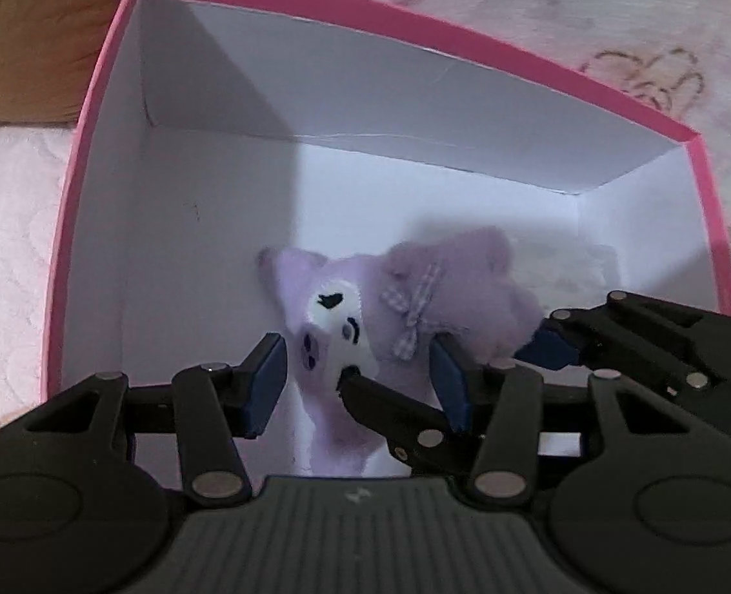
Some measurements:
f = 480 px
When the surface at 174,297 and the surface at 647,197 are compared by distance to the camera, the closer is the surface at 174,297.
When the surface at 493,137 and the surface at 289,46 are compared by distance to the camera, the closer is the surface at 289,46.
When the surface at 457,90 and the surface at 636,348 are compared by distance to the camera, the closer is the surface at 636,348.
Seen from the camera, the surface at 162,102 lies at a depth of 18.4 centimetres.
